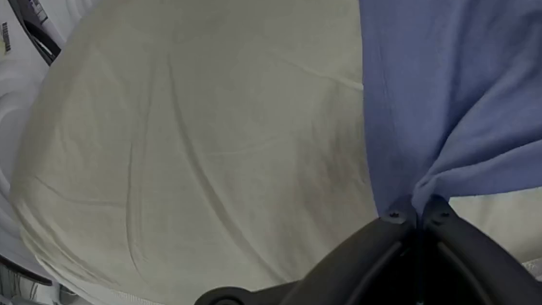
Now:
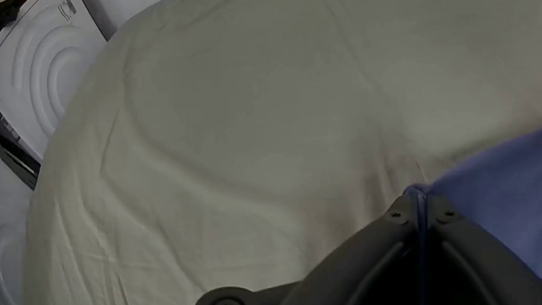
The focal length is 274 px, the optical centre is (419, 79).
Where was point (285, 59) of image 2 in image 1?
out of view
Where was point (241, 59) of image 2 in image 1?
out of view
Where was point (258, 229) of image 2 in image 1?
[311, 0]
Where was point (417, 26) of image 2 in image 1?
out of view
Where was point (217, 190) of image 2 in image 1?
out of view
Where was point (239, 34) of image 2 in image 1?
out of view
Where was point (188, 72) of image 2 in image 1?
out of view
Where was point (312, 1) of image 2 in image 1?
out of view
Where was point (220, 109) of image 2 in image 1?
out of view
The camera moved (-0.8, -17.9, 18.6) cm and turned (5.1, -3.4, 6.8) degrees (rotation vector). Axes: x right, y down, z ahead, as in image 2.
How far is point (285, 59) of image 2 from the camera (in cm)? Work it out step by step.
In image 1: out of view, so can't triangulate
Depth by eye ≈ 32.1 cm
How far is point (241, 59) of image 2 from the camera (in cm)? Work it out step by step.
In image 1: out of view, so can't triangulate
Depth by eye ≈ 33.1 cm
